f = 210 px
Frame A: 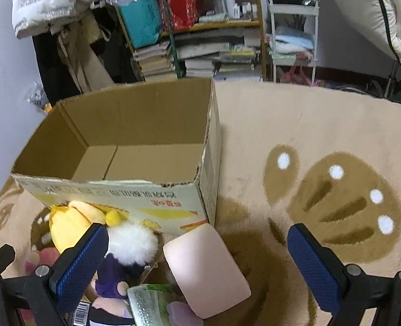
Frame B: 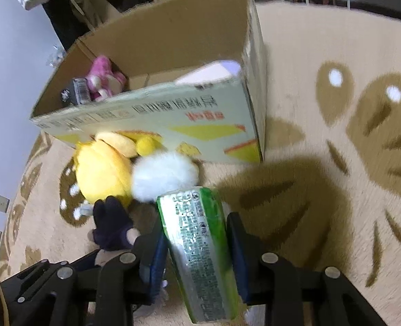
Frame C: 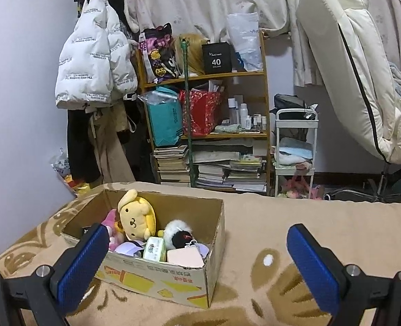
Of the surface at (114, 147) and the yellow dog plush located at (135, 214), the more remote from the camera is the surface at (114, 147).
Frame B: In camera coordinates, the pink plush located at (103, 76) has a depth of 239 mm.
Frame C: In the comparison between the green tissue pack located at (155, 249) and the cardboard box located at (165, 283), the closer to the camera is the cardboard box.
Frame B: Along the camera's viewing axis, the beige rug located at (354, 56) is 196 mm out.
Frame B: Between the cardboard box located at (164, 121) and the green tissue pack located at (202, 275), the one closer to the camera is the green tissue pack.
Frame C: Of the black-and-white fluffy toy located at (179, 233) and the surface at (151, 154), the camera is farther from the surface at (151, 154).
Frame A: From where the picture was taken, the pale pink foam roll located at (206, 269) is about 160 mm away.
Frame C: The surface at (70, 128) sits 1065 mm from the camera.
